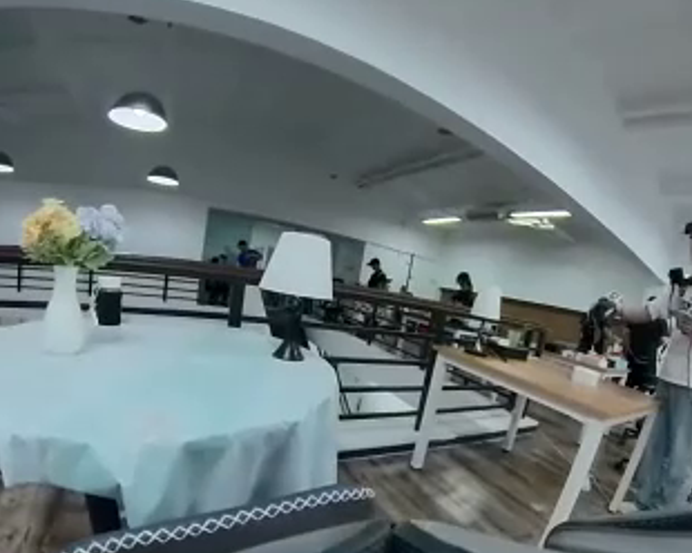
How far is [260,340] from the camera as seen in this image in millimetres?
1178

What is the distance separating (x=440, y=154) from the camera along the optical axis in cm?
508.2

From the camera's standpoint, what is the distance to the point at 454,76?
6.534 feet

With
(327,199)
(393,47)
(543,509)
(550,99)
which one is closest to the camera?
(543,509)

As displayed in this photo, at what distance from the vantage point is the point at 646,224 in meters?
3.479

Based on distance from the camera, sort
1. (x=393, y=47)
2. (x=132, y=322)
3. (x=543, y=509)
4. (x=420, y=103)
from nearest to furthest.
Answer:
(x=132, y=322) < (x=543, y=509) < (x=393, y=47) < (x=420, y=103)

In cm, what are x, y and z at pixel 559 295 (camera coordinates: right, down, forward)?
(352.7, 18.2, 499.9)

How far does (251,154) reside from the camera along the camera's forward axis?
18.758ft

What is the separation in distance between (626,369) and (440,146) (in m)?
3.836

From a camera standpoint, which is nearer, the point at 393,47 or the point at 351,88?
the point at 393,47

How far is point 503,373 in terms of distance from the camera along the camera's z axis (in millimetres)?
1318

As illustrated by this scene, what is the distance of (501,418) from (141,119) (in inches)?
157.18

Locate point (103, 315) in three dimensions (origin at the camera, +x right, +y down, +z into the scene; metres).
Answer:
(-0.790, 0.092, 0.999)

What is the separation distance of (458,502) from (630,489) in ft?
4.563

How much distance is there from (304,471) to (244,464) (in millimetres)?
168

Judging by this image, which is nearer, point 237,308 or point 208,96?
point 237,308

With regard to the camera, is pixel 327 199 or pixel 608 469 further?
pixel 327 199

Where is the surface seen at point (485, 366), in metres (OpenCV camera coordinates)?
(0.639, 0.398, 1.417)

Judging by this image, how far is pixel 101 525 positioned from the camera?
1.915ft

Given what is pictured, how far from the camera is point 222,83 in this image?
3.976m

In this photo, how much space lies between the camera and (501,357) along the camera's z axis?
64.87 inches

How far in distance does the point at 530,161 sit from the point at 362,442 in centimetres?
234.6

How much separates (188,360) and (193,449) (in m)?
0.403
